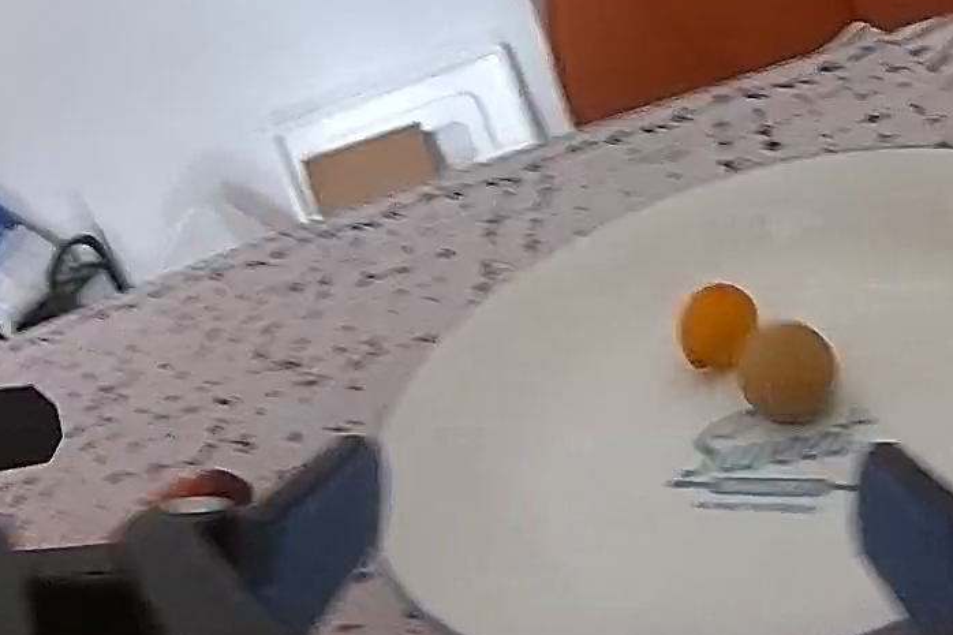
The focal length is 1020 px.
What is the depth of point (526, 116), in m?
1.803
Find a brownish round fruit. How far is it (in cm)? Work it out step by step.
Location: (785, 373)
Opposite edges: (787, 322), (787, 422)
Span in the image = 422 - 322 = 100 px
Physical span ≈ 2.6 cm
Depth = focal length * physical span / span in the image = 1020 * 2.6 / 100 = 26.5 cm
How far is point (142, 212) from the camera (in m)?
1.902
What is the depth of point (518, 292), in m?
0.325
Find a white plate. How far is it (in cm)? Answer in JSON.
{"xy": [595, 508], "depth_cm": 26.4}
